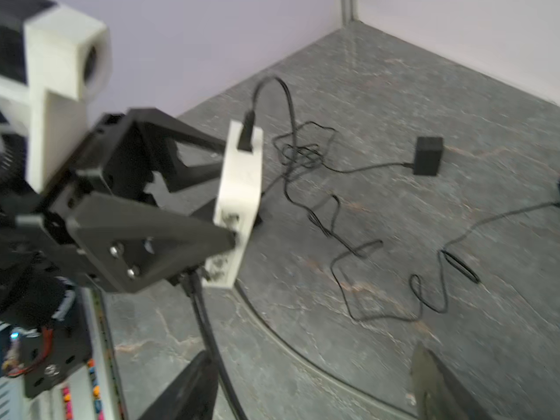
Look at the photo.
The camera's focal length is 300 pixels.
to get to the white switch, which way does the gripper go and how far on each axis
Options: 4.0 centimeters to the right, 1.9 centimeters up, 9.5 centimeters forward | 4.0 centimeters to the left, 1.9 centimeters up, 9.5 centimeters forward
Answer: 4.0 centimeters to the left, 1.9 centimeters up, 9.5 centimeters forward
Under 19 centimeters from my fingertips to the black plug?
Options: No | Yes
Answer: Yes
